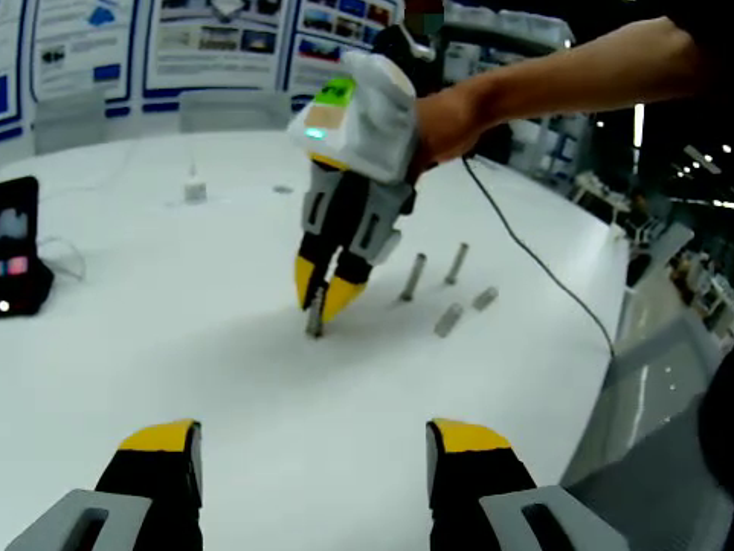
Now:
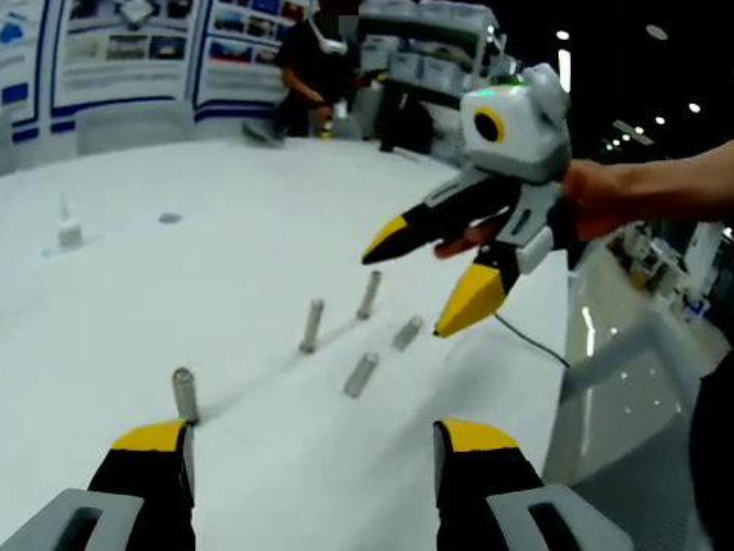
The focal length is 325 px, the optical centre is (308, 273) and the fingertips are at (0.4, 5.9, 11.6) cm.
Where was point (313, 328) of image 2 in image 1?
[414, 281]
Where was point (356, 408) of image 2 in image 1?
[440, 352]
